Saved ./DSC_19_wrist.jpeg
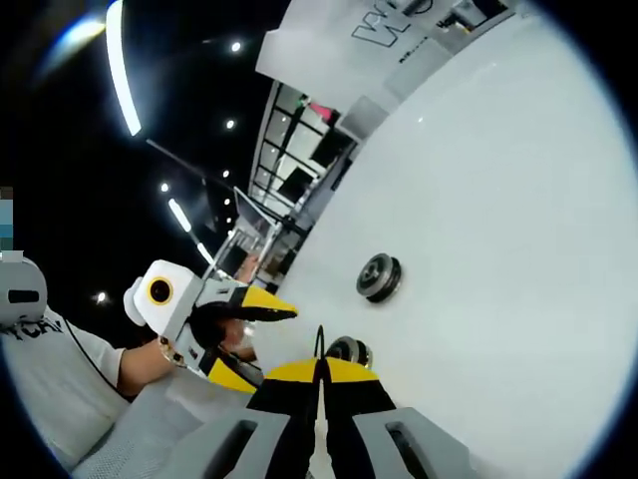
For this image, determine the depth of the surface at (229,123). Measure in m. 2.78
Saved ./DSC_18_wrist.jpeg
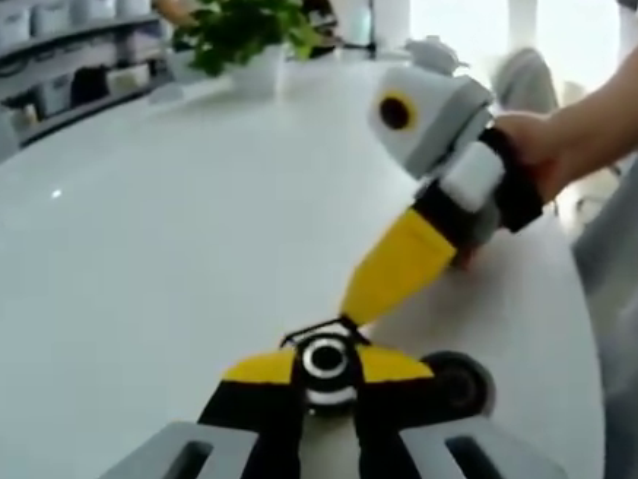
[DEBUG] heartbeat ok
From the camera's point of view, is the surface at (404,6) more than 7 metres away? No.
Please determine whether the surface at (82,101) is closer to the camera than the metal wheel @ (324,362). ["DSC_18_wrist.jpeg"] No.
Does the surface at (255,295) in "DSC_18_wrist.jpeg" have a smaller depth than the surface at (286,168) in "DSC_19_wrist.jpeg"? Yes.
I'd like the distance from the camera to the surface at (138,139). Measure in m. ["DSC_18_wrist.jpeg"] 0.48
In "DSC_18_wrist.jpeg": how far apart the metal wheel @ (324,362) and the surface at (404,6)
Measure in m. 5.47
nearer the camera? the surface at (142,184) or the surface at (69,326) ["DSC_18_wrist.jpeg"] surface at (69,326)
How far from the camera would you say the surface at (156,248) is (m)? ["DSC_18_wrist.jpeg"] 0.22
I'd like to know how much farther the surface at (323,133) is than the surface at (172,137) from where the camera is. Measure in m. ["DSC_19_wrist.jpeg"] 1.22
